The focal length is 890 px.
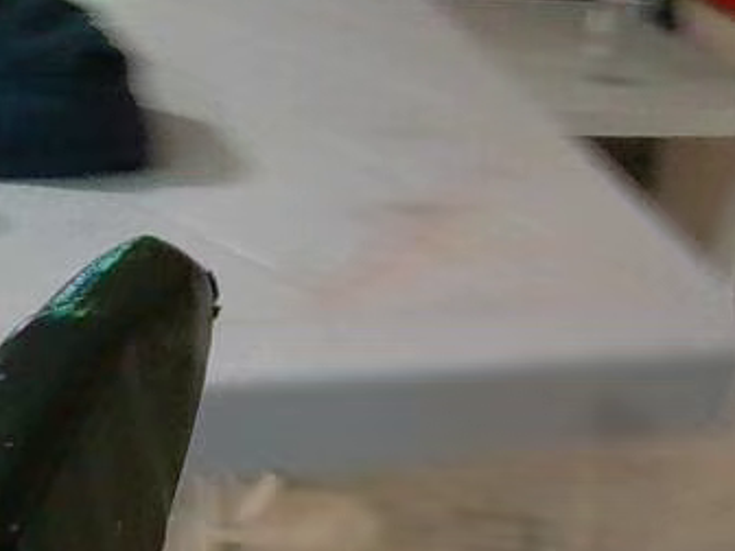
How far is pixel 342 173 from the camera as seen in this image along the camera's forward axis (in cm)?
39.7

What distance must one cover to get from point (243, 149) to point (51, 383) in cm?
35.2

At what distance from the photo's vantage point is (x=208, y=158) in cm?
40.1

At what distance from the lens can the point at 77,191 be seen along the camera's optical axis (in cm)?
36.2

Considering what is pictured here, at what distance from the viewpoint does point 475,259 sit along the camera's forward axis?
33.6cm

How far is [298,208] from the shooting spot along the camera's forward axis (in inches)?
14.30

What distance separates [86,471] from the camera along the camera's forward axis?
69 mm

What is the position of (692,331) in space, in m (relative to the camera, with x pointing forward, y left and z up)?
(0.311, -0.117, -0.020)

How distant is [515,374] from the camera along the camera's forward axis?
0.939 ft

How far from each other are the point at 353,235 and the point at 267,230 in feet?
0.11

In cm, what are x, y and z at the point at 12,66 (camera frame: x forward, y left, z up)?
(36.7, 14.5, 8.5)

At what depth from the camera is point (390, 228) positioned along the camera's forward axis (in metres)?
0.35

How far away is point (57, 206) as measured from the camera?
34.7 centimetres

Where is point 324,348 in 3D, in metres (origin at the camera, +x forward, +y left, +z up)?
(0.279, 0.013, -0.023)
